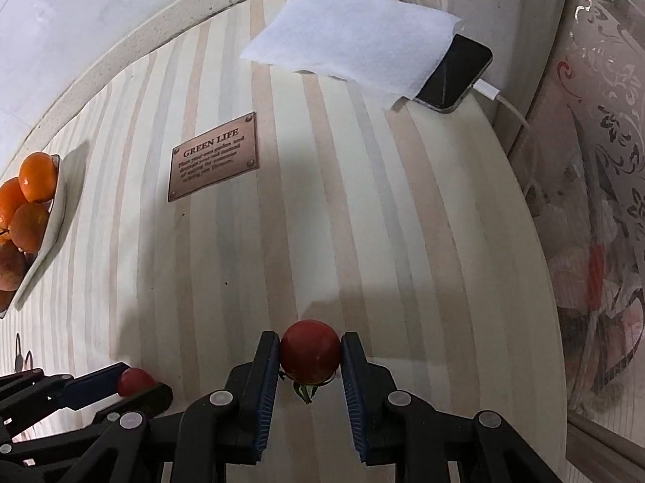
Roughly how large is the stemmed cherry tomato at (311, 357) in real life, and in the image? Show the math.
True size ~ 2.7 cm
Opposite edges: (284, 331), (333, 379)
Size in pixels = sqrt((333 - 284)**2 + (379 - 331)**2) = 69 px
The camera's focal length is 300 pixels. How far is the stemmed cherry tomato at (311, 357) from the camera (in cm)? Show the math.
Depth = focal length * true size / size in pixels = 300 * 2.7 / 69 = 11.7 cm
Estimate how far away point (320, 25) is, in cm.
17.0
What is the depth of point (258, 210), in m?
0.17
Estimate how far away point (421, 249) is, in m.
0.14
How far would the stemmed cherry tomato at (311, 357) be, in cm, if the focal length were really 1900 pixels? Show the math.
Depth = focal length * true size / size in pixels = 1900 * 2.7 / 69 = 74.3 cm
